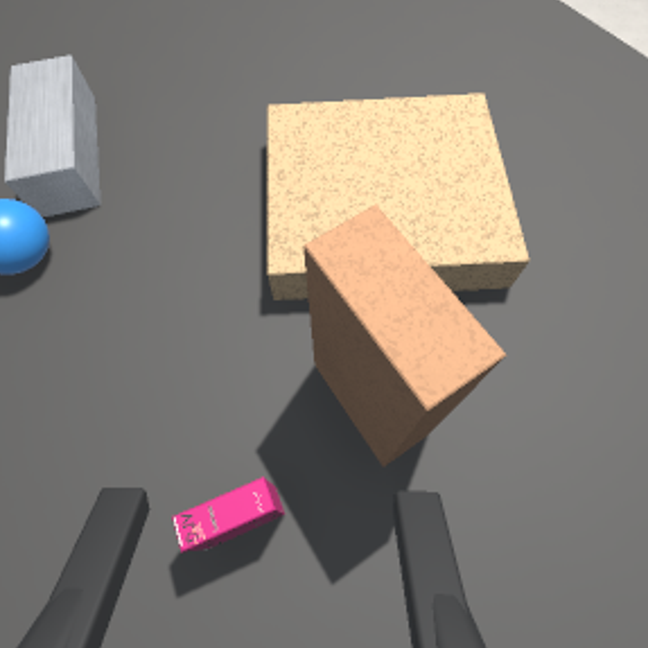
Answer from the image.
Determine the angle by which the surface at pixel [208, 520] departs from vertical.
90 deg
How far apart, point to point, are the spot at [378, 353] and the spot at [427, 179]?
21.7 centimetres
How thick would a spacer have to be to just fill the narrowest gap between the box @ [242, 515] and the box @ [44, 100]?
26.4 centimetres
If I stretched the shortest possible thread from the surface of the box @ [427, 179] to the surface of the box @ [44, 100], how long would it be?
14.6 centimetres
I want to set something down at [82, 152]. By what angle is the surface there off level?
88 deg
